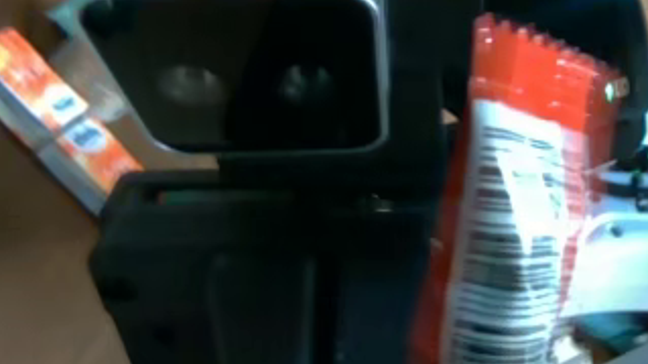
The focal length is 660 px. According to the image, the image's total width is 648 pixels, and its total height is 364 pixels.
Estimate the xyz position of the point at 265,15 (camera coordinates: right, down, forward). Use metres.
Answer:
(-0.008, -0.023, 0.094)

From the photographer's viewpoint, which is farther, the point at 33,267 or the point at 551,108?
the point at 33,267

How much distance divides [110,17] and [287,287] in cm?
5.9

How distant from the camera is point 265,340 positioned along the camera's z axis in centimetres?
12.7

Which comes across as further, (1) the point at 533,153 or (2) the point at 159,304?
(2) the point at 159,304

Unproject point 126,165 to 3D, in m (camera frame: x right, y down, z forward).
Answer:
(-0.146, -0.012, 0.533)

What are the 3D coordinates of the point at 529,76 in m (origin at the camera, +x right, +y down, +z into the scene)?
(0.021, -0.011, 0.064)

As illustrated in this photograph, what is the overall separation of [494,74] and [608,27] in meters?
0.141

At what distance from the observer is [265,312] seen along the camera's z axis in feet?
0.421

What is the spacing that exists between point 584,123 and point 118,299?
106mm

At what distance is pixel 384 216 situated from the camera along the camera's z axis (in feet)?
0.464

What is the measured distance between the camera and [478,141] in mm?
62

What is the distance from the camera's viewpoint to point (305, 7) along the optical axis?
9.1 centimetres

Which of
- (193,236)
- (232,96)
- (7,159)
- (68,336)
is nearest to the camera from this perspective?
(232,96)

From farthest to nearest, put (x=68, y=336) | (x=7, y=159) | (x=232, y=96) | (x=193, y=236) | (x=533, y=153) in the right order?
(x=7, y=159), (x=68, y=336), (x=193, y=236), (x=232, y=96), (x=533, y=153)

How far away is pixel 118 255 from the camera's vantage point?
137 mm

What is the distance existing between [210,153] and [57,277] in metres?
0.383

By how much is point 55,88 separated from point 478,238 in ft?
1.653

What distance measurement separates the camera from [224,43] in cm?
9.9

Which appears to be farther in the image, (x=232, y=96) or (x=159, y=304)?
(x=159, y=304)

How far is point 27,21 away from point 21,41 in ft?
0.230

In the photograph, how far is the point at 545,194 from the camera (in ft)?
0.203

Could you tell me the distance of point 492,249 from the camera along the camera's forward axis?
2.41 inches
